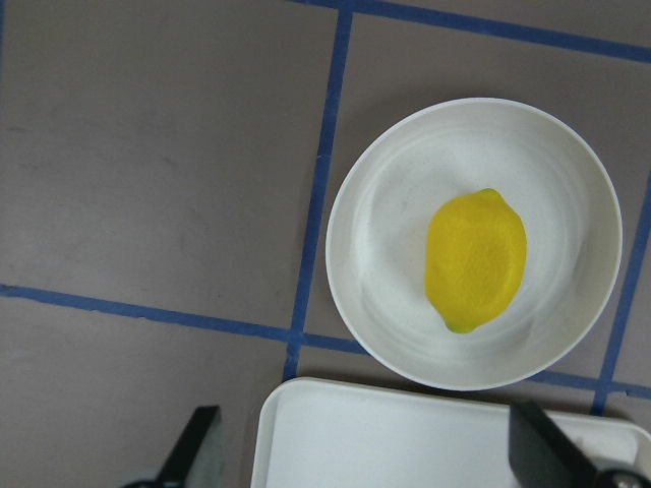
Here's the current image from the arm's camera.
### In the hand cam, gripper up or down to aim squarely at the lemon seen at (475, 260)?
up

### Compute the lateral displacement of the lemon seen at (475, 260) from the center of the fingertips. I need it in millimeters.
right 76 mm

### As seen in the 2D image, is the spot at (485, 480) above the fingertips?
no

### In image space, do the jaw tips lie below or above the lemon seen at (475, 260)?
below

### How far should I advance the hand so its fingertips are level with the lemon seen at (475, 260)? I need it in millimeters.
127 mm

